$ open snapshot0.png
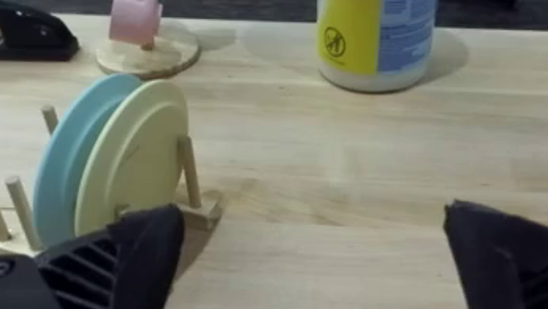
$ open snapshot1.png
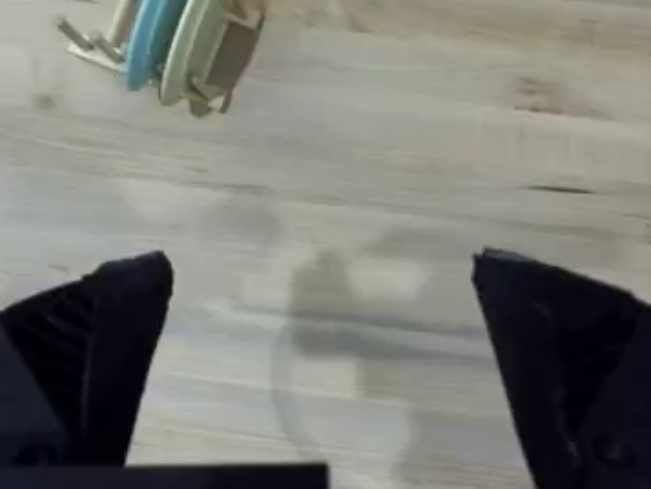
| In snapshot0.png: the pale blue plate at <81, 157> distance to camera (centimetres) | 31.2 |
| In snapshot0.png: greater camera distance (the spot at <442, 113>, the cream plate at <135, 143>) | spot at <442, 113> |
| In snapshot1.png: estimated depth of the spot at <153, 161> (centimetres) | 51.4 |
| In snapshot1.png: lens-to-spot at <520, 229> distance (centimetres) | 51.3 |
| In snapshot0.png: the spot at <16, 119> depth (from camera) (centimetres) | 51.4 |
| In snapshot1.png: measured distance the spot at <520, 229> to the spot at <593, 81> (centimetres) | 12.8 |
